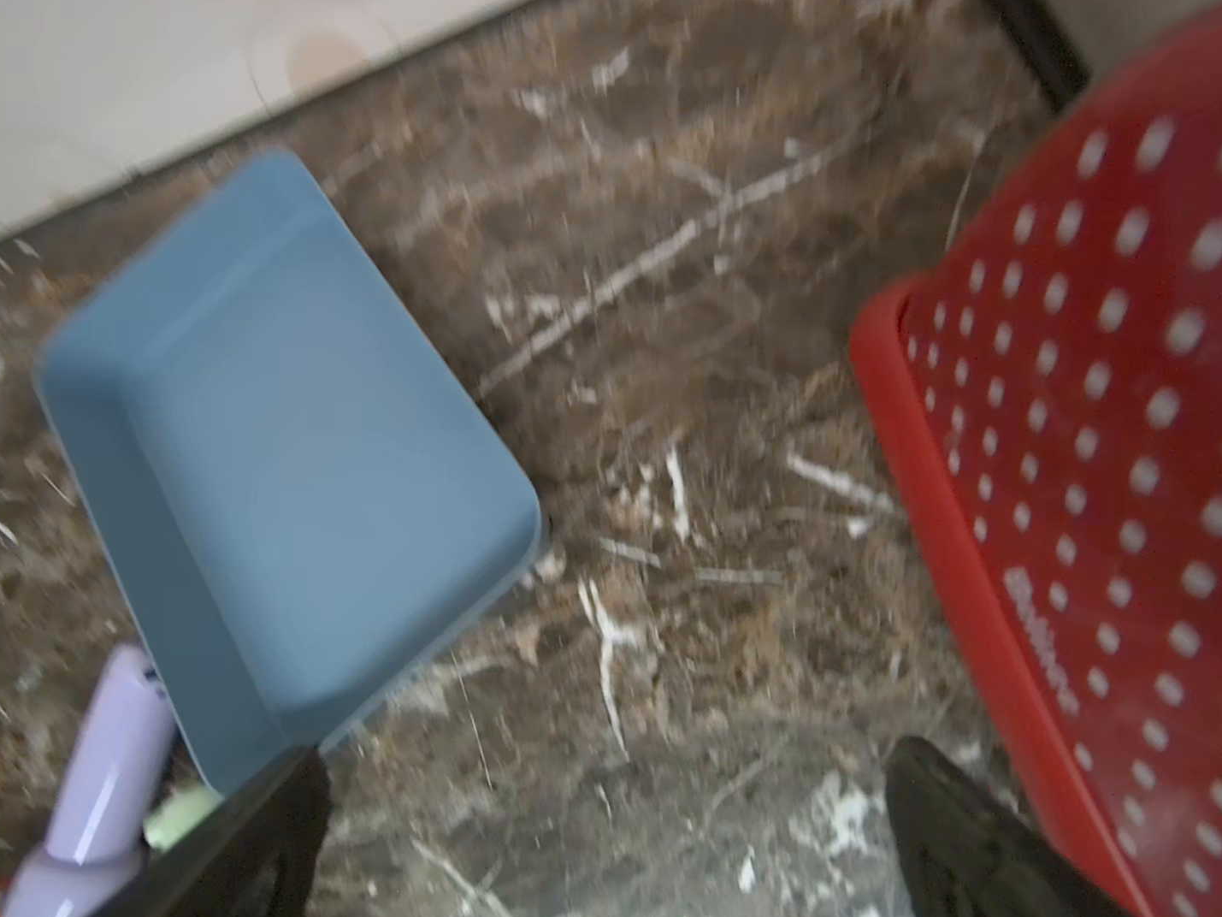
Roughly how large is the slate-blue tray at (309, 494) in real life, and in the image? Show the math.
True size ~ 26.4 cm
Opposite edges: (114, 277), (401, 676)
Size in the image = sqrt((401 - 114)**2 + (676 - 277)**2) = 491 px
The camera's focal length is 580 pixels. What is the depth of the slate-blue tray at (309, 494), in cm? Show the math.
Depth = focal length * true size / size in the image = 580 * 26.4 / 491 = 31.2 cm
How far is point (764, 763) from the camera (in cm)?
24.8
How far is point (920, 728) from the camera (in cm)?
24.0
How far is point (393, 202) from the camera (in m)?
0.350
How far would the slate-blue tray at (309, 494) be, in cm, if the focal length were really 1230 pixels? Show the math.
Depth = focal length * true size / size in the image = 1230 * 26.4 / 491 = 66.1 cm
